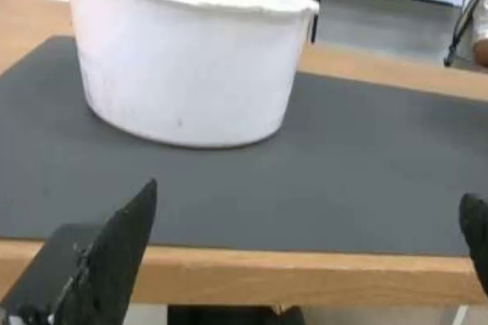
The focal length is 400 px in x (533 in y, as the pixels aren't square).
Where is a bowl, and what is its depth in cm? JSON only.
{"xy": [187, 66], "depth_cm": 30.1}
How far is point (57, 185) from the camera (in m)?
0.268
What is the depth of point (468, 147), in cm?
47.7
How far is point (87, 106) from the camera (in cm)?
37.6
